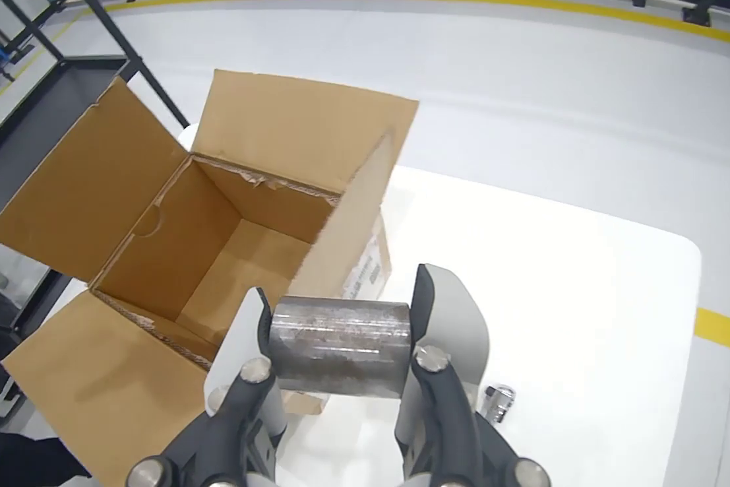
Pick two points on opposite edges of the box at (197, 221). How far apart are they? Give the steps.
True span: about 48.5 cm
Edge pixels: (14, 376), (355, 88)
Span in pixels = sqrt((355 - 14)^2 + (376 - 88)^2) = 446 px
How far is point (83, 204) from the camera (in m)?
0.362
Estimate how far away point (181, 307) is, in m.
0.528
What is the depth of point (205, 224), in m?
0.515
